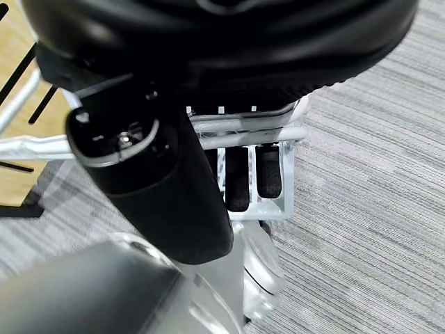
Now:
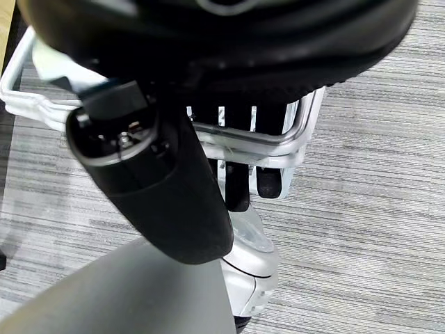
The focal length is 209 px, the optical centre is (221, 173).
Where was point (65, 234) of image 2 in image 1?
[104, 209]
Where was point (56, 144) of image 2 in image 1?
hidden
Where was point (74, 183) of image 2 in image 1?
hidden
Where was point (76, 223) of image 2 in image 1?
hidden
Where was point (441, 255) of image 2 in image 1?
out of view
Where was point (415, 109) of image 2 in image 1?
out of view
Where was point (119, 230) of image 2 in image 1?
hidden
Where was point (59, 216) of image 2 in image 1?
hidden
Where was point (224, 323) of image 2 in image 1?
out of view
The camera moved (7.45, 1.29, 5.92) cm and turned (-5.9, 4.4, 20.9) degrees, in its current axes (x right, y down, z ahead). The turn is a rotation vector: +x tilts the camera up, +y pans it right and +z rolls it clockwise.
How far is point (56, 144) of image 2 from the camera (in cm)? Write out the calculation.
Match in image 1: hidden, so can't triangulate
Estimated depth ≈ 64.4 cm
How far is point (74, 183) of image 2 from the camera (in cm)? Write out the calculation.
Match in image 1: hidden, so can't triangulate
Estimated depth ≈ 62.7 cm
